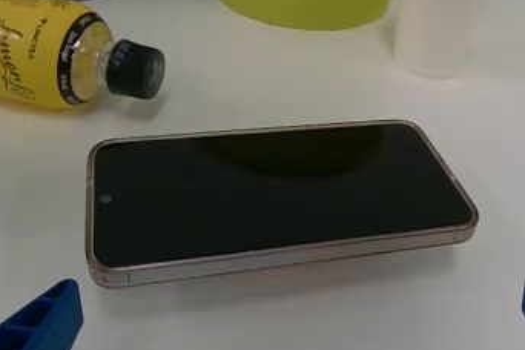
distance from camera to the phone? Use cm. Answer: The depth of the phone is 25.8 cm.
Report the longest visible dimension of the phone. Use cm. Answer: Judging from the image, the phone is about 16.1 cm long.
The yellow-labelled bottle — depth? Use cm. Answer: The estimated depth of the yellow-labelled bottle from the camera is 32.1 cm.
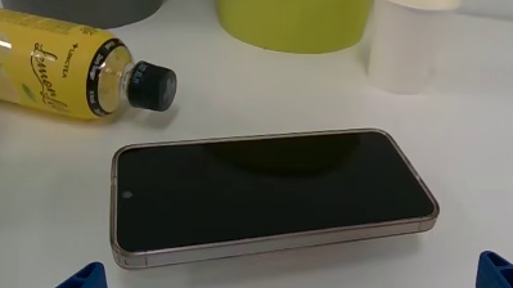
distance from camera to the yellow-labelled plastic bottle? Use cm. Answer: The depth of the yellow-labelled plastic bottle is 32.0 cm.
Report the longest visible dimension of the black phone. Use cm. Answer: Judging from the image, the black phone is about 16.3 cm long.
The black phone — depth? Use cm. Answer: The estimated depth of the black phone from the camera is 25.8 cm.
